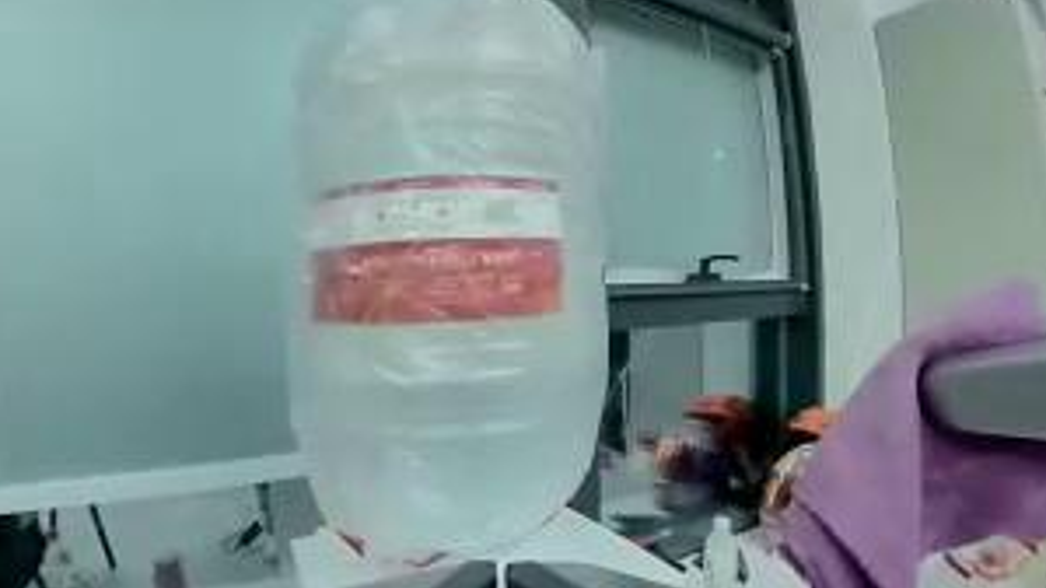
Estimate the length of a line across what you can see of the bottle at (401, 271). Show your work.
True size ≈ 23.2 cm
Edge pixels: (295, 271), (599, 271)
Size in pixels = 599 - 295 = 304 px
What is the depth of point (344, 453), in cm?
35.4
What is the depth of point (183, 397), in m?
0.820
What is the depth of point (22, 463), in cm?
69.1
